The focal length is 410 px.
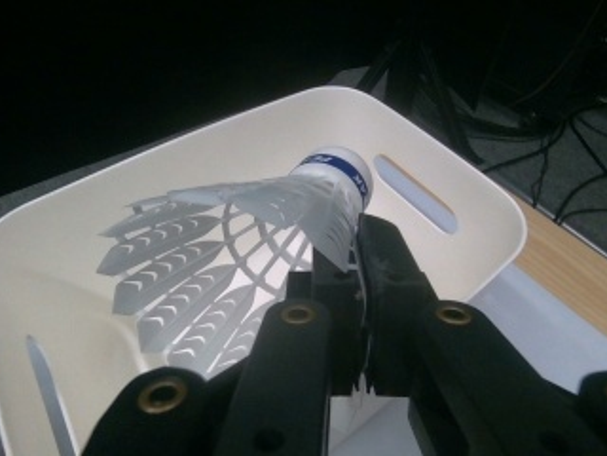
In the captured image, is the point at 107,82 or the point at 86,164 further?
the point at 86,164

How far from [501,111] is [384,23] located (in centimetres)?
55.3

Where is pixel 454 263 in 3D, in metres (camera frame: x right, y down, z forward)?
(0.106, 0.025, 0.287)

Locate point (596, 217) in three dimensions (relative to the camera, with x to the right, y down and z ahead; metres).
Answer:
(0.895, -0.032, 1.236)

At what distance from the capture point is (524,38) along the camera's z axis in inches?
49.05

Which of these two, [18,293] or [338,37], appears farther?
[338,37]

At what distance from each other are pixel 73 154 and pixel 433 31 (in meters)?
1.175

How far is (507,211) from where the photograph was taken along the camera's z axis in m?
0.230

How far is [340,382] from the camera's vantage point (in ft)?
0.266

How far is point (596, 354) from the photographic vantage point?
321 mm

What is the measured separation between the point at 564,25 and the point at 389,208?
3.934 ft

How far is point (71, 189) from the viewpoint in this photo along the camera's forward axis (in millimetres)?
237

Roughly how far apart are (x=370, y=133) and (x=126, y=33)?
39.66 inches

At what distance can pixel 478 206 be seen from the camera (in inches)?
9.83

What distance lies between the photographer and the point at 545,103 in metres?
1.349

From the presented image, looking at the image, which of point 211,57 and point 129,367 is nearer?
point 129,367

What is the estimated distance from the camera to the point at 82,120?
114.7 cm
